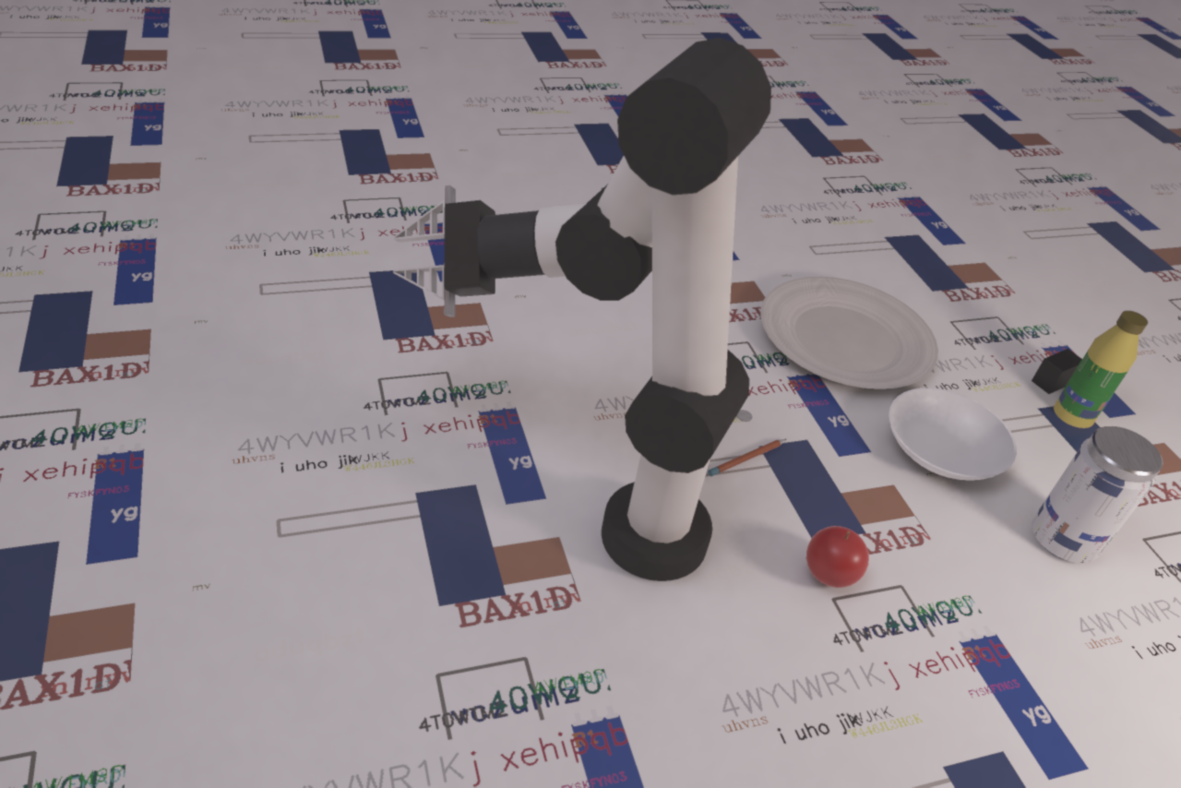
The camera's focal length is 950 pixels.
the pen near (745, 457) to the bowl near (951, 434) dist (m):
0.28
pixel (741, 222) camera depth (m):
1.47
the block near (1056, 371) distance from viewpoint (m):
1.22
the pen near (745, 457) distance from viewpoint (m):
1.07
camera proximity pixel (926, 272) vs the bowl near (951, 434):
bowl near (951, 434)
